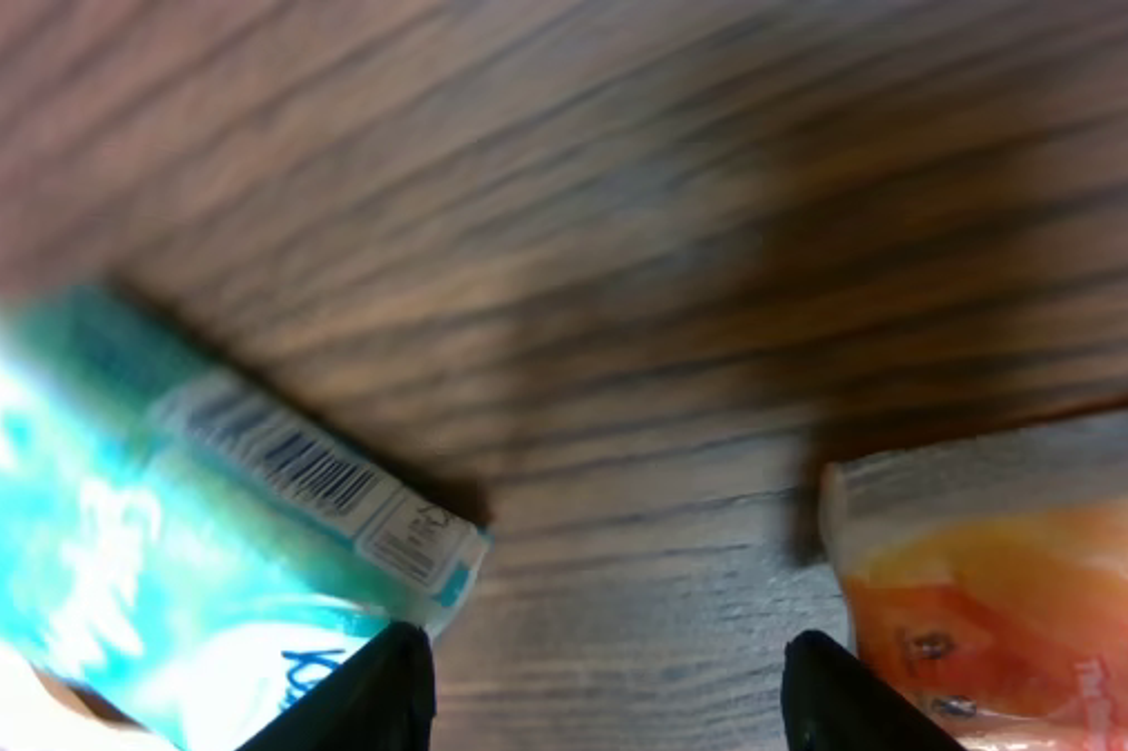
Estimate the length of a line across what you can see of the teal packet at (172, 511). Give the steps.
True span ≈ 5.6 cm
Edge pixels: (73, 678), (249, 384)
Apparent span = √((249 − 73)² + (678 − 384)²) = 343 px
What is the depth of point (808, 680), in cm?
8.4
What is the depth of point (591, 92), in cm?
8.8
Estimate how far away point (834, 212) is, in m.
0.09
